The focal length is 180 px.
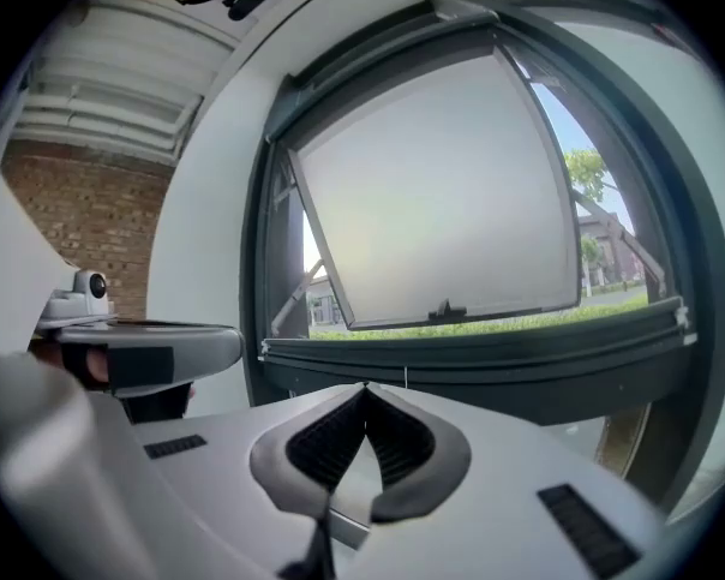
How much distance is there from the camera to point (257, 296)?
454 mm

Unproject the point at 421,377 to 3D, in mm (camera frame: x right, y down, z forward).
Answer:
(75, 111, 209)

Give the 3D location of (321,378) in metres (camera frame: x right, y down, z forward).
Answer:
(-0.079, 0.168, 0.320)

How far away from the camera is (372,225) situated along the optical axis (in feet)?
1.876

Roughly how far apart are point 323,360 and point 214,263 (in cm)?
41.2

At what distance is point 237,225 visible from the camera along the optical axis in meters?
0.484

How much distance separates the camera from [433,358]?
0.213 metres

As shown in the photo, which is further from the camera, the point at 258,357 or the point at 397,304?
the point at 397,304

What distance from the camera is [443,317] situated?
527mm

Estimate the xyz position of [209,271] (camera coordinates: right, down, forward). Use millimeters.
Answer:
(-418, -51, 412)

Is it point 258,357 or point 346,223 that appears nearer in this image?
point 258,357

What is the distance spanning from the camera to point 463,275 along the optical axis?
0.480 metres

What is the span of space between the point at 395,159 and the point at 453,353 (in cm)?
54.0

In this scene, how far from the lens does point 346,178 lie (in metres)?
0.560

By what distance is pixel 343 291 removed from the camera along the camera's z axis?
0.706 meters

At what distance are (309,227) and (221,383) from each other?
0.585 m

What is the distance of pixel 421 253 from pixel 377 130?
417mm

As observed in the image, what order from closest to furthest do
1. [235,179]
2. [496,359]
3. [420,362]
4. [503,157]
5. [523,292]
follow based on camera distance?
[496,359]
[420,362]
[503,157]
[523,292]
[235,179]

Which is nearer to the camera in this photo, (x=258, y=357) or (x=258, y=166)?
(x=258, y=357)

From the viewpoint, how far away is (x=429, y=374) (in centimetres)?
20.7

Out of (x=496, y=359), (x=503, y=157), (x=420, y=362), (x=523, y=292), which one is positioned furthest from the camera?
(x=523, y=292)

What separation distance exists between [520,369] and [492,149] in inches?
20.29

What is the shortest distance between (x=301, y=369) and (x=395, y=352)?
219mm
